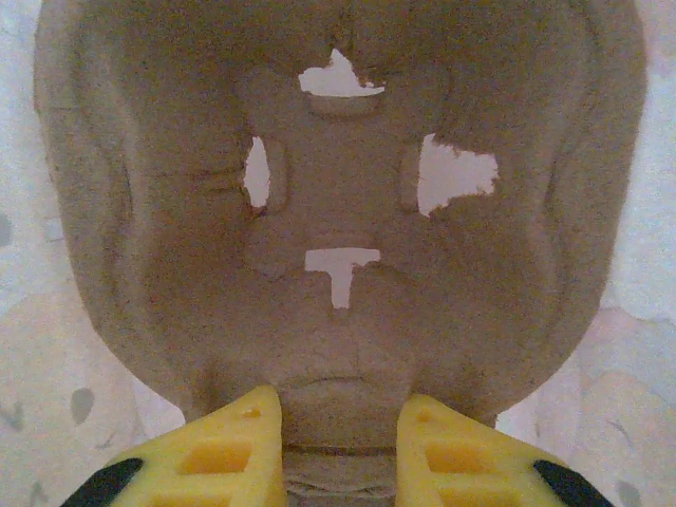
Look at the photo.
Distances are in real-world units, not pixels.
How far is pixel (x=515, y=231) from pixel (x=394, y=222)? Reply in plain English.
Close to 4 cm.

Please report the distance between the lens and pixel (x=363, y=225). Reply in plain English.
It's about 12 cm away.

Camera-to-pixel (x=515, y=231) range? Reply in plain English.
9 cm from the camera.

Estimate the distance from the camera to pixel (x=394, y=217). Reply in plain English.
Looks like 12 cm.

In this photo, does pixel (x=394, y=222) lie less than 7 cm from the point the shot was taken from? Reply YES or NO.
NO.

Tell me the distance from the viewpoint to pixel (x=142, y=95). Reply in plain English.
Roughly 9 cm from the viewpoint.

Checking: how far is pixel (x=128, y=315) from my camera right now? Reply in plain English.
9 cm, roughly.

